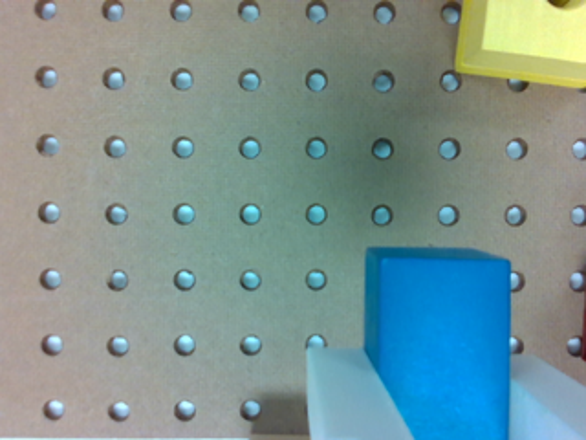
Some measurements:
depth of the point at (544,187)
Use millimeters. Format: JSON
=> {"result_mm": 216}
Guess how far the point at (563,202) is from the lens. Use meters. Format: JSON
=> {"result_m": 0.216}
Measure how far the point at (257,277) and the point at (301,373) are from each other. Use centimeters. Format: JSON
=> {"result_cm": 4.0}
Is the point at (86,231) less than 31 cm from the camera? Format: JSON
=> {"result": true}
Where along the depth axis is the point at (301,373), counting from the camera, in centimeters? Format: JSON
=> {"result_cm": 21.7}
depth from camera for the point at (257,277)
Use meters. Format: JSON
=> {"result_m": 0.217}
